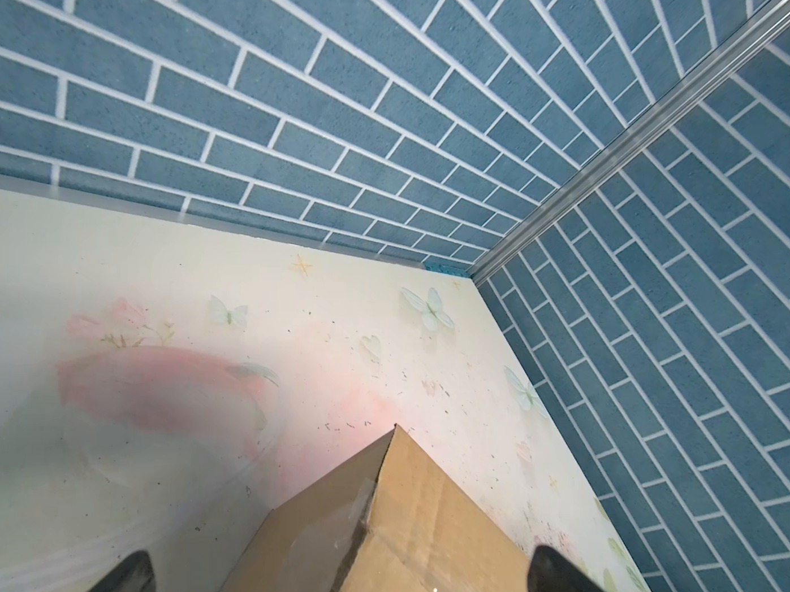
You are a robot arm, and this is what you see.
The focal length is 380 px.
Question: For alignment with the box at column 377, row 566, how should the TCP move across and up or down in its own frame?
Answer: Go 1.7 centimeters to the right and 5.2 centimeters down.

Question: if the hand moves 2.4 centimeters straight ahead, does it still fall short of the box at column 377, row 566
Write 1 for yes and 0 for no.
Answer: 1

